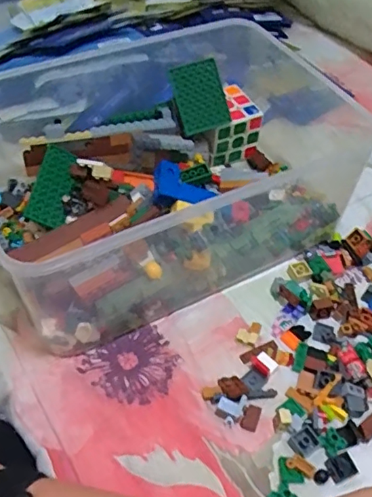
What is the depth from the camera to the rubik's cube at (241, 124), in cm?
55.3
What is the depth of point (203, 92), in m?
0.501
